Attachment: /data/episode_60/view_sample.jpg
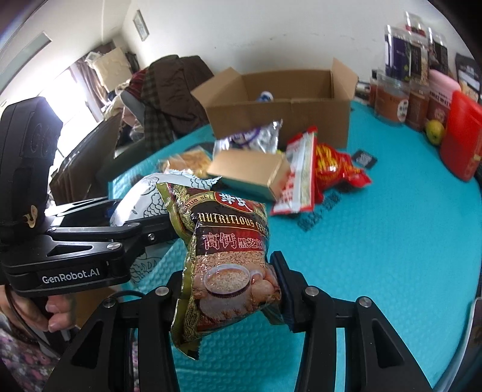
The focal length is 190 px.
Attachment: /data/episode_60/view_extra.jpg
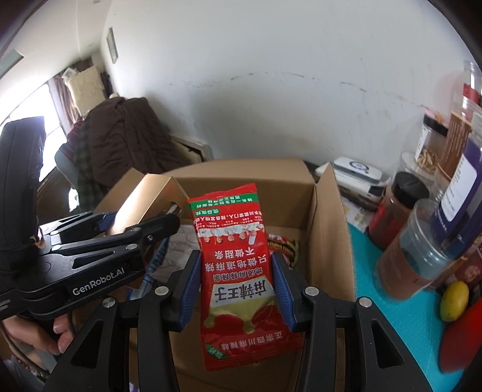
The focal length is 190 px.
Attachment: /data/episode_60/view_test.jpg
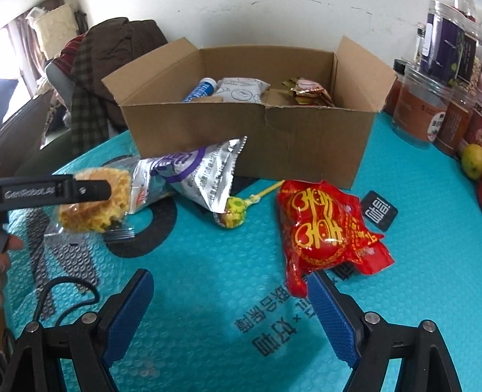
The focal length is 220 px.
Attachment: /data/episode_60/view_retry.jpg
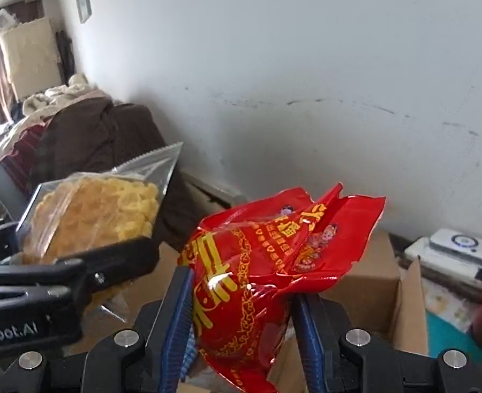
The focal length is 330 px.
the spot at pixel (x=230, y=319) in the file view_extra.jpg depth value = 9 centimetres.
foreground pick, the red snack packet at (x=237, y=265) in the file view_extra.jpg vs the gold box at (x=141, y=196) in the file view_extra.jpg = The red snack packet.
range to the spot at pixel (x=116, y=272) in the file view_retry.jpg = 13 centimetres.
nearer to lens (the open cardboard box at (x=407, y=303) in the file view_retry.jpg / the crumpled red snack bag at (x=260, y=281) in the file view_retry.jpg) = The crumpled red snack bag.
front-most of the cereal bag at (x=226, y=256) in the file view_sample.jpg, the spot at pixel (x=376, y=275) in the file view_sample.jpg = The cereal bag at (x=226, y=256) in the file view_sample.jpg.
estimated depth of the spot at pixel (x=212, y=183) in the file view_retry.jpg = 99 centimetres.
